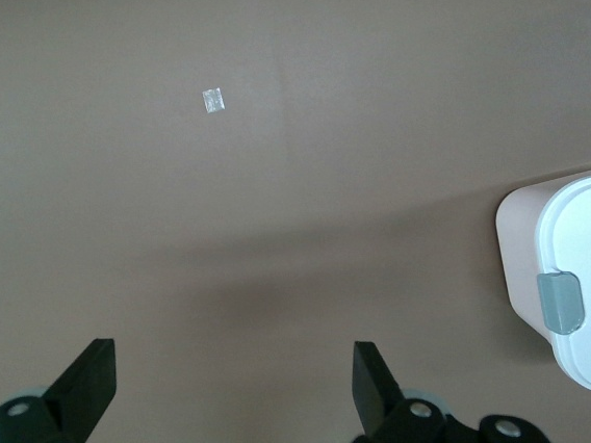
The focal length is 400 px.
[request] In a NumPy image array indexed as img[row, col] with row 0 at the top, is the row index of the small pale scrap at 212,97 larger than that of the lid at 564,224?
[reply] no
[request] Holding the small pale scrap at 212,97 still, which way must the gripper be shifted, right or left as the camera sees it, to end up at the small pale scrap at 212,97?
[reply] left
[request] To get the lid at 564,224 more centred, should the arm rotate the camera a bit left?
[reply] no
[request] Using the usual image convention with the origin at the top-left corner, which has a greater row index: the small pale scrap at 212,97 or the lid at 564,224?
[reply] the lid
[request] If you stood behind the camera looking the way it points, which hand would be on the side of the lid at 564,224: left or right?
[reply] right
